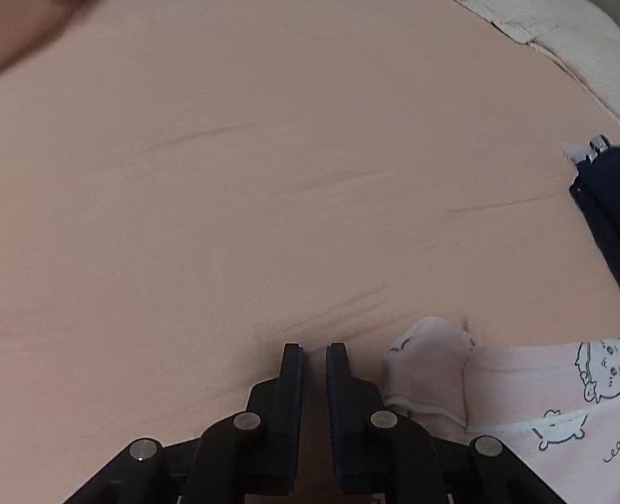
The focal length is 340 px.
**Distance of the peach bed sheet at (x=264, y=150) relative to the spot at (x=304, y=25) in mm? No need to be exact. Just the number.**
207

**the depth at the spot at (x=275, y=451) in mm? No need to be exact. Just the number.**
72

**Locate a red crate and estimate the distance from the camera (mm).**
no red crate in this image

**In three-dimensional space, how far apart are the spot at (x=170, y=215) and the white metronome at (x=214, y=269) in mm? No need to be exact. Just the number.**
no white metronome in view

